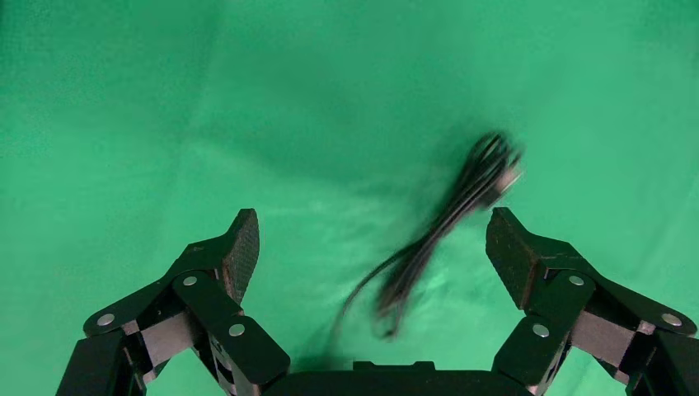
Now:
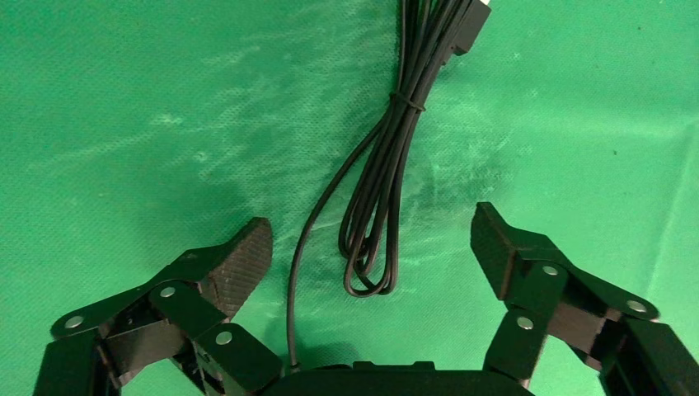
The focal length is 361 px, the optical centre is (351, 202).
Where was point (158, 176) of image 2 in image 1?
[293, 273]
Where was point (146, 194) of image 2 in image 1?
[283, 280]
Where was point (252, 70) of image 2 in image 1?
[355, 229]
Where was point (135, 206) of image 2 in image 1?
[276, 285]
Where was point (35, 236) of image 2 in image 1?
hidden
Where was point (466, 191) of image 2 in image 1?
[454, 315]
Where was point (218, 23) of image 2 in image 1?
[345, 204]
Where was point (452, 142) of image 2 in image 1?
[452, 285]
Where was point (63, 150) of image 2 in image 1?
hidden
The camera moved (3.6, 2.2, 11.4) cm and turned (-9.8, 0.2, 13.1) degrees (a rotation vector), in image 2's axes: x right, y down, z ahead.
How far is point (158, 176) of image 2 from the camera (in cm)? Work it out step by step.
In image 1: (293, 273)
Lens distortion: small
With the camera's turn undone = (293, 273) rotated by (9.8, -0.2, -13.1) degrees = (303, 222)
Disparity in x = 303 - 158 = 145 px
Pixels from centre = 303 - 351 = -48 px
Depth = (focal length × move right - pixels from centre × move ahead) / disparity = (361 × 3.6 - (-48) × 11.4) / 145 = (1299.6 - (-547.2)) / 145 = 1846.8 / 145 = 12.7 cm
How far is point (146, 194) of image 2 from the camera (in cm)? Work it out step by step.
In image 1: (283, 280)
Lens distortion: small
With the camera's turn undone = (283, 280) rotated by (9.8, -0.2, -13.1) degrees = (295, 231)
Disparity in x = 295 - 146 = 149 px
Pixels from centre = 295 - 351 = -56 px
Depth = (focal length × move right - pixels from centre × move ahead) / disparity = (361 × 3.6 - (-56) × 11.4) / 149 = (1299.6 - (-638.4)) / 149 = 1938 / 149 = 13.0 cm
